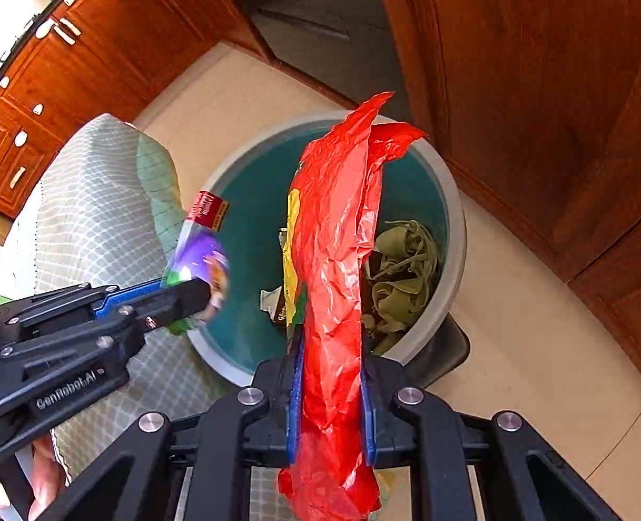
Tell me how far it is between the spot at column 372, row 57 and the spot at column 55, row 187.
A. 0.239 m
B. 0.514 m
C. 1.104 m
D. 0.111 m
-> B
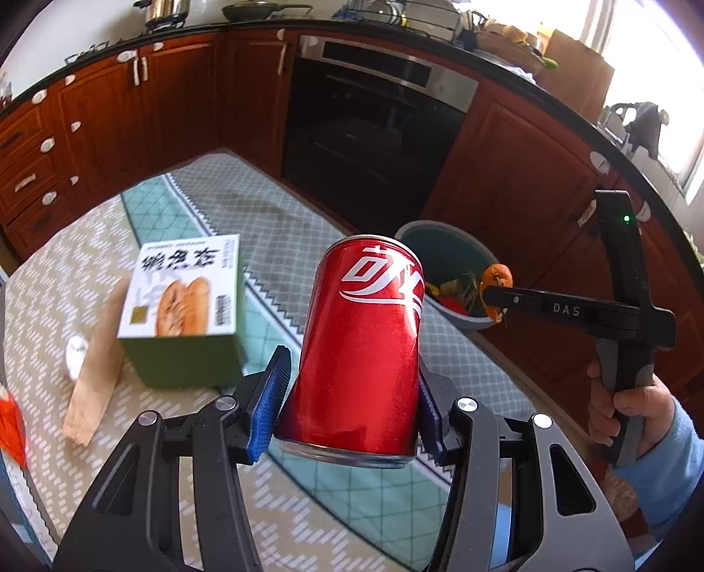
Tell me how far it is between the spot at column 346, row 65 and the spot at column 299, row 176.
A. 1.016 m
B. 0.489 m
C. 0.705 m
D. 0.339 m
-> B
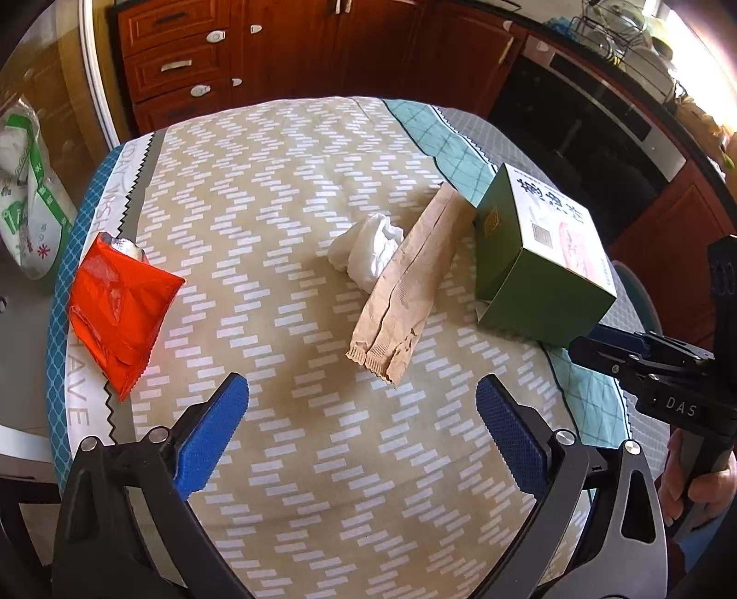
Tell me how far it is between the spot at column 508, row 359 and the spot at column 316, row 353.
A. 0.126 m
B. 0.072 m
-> A
